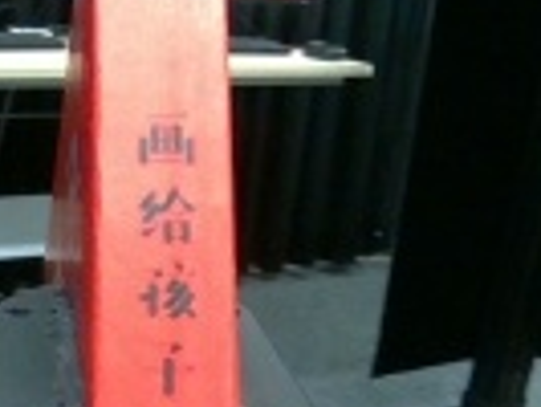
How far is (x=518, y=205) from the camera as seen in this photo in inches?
70.54

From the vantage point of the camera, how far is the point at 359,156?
110.76 inches

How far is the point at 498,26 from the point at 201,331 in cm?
168.0

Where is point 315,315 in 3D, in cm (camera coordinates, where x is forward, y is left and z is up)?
(255.8, -11.4, -31.4)

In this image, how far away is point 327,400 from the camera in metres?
2.084

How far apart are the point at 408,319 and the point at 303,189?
0.986 meters

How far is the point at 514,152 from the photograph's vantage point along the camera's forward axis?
5.807 feet

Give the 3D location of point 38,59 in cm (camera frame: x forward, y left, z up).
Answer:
(160.6, 42.2, 26.8)

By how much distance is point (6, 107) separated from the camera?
1.937 metres

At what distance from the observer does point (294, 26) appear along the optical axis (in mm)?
2514

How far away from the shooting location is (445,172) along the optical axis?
1.737m

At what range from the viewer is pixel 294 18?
250.8 cm

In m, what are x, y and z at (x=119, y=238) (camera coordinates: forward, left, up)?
(0.071, 0.012, -0.003)

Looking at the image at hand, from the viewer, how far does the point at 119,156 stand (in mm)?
72

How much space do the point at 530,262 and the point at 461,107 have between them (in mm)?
318
